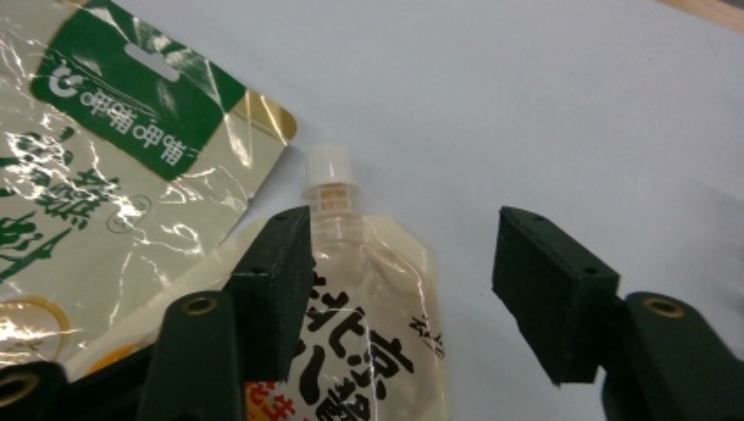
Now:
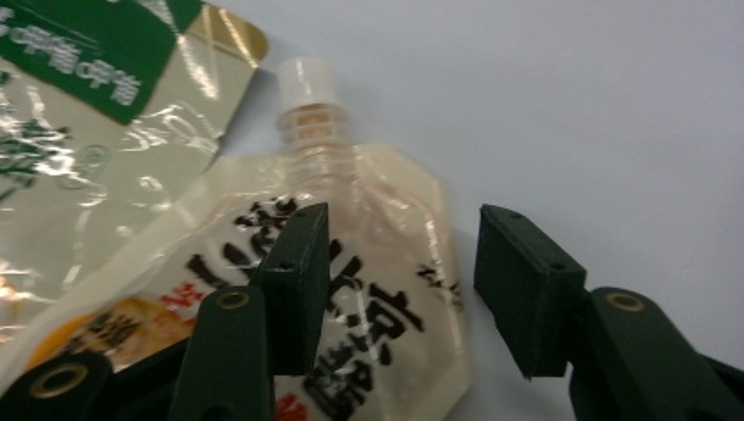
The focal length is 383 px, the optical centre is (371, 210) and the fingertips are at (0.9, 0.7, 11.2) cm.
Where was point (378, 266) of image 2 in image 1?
[378, 316]
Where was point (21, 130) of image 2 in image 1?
[77, 178]
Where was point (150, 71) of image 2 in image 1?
[195, 138]
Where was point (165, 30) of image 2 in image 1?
[214, 108]
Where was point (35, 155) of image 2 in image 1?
[89, 200]
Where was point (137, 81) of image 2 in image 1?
[183, 146]
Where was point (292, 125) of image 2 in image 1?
[316, 198]
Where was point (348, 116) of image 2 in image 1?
[360, 193]
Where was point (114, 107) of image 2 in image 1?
[161, 165]
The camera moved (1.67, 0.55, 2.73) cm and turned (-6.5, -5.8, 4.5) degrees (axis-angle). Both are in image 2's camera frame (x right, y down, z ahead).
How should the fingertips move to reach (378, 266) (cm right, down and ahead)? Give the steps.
Same point in image 1: (378, 316)
Lens distortion: small
Corrected for the turn = (378, 316) rotated by (6.5, 5.8, -4.5) degrees = (423, 269)
Parallax in x = 423 - 378 = 45 px
Pixels from centre = 423 - 371 = 52 px
Depth = (focal length * move right - pixels from centre * move ahead) / parallax = (383 * 1.67 - 52 * 2.73) / 45 = (639.61 - 141.96) / 45 = 497.65 / 45 = 11.1 cm
Right of the camera = (x - centre x) * depth / focal length = (378 - 371) * 11.1 / 383 = 0.2 cm
Down from the camera = (y - centre y) * depth / focal length = (266 - 210) * 11.1 / 383 = 1.6 cm
From the fingertips = (right, down, depth) - fingertips = (0.2, 1.6, 11.1) - (0.9, 0.7, 11.2) = (-0.7, 0.9, -0.1) cm
Between the fingers? yes
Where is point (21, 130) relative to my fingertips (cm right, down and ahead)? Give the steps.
Same point in image 1: (77, 178)
Lens distortion: small
Corrected for the turn = (77, 178) rotated by (6.5, 5.8, -4.5) degrees = (128, 158)
Parallax in x = 128 - 21 = 107 px
Pixels from centre = 128 - 371 = -243 px
Depth = (focal length * move right - pixels from centre * move ahead) / parallax = (383 * 1.67 - (-243) * 2.73) / 107 = (639.61 - (-663.39)) / 107 = 1303 / 107 = 12.2 cm
Right of the camera = (x - centre x) * depth / focal length = (21 - 371) * 12.2 / 383 = -11.1 cm
Down from the camera = (y - centre y) * depth / focal length = (130 - 210) * 12.2 / 383 = -2.5 cm
From the fingertips = (right, down, depth) - fingertips = (-11.1, -2.5, 12.2) - (0.9, 0.7, 11.2) = (-12.0, -3.2, 1.0) cm
Between the fingers? no
